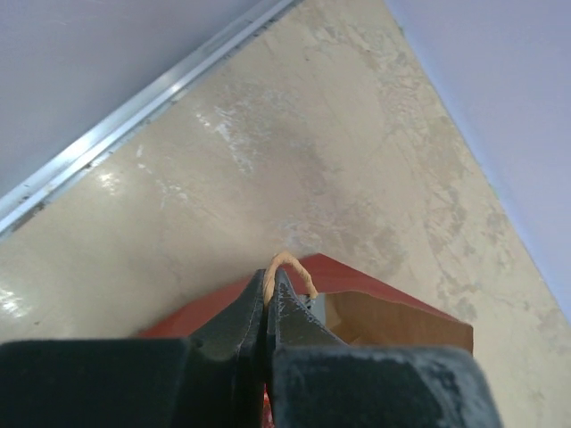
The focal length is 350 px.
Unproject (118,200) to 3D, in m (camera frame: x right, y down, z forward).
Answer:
(-0.190, -0.019, 0.382)

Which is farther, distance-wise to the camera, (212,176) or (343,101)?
(343,101)

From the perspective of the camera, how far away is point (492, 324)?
65.6 centimetres

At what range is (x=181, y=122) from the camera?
0.406 meters

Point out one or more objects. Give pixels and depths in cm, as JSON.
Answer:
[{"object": "table", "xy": [339, 152], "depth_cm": 49.6}]

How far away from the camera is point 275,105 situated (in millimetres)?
452

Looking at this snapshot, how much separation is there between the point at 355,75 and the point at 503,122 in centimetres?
25.2

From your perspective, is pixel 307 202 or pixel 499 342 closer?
pixel 307 202

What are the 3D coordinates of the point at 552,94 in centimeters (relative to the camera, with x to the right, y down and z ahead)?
(35.6, -16.5, 46.4)

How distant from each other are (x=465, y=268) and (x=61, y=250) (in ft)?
2.011

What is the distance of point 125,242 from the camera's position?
0.387m

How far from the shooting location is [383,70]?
0.522 m

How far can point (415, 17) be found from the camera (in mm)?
519

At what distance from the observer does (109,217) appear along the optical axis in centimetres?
37.9

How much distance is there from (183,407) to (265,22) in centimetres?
49.6

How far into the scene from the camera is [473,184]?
2.020 ft

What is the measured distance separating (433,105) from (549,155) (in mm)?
191

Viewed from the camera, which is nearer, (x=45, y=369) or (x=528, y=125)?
(x=45, y=369)
